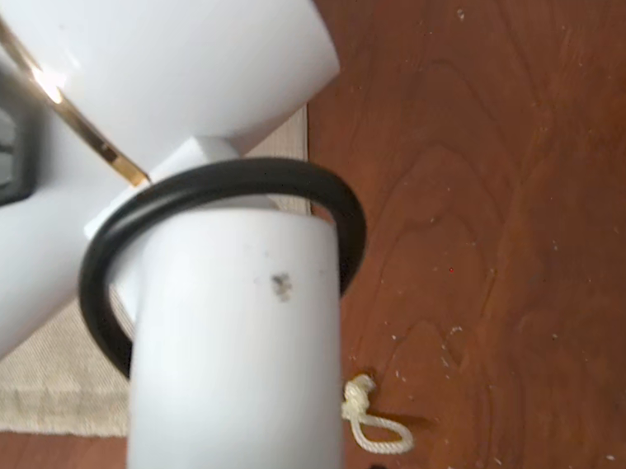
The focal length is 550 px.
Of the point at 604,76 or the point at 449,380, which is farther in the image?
the point at 604,76

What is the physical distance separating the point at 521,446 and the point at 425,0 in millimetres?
189

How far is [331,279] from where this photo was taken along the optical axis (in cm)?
9.4

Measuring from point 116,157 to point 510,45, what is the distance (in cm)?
22.3

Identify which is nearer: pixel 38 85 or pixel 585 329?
pixel 38 85

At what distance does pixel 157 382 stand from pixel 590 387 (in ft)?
0.632

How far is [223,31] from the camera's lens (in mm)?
90

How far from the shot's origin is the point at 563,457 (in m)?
0.222

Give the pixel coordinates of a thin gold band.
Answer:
(25, 63)

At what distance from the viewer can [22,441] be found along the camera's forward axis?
251 mm

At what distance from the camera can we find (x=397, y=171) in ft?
0.842

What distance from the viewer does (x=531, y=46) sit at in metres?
0.262

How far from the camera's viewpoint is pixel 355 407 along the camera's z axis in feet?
0.746

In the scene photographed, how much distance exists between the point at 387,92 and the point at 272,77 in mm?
177

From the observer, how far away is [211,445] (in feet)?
0.265

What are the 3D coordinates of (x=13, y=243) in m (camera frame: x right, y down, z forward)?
(-0.053, 0.001, 0.093)

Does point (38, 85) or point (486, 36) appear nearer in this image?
point (38, 85)

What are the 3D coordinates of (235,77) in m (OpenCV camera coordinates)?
(-0.014, -0.026, 0.095)
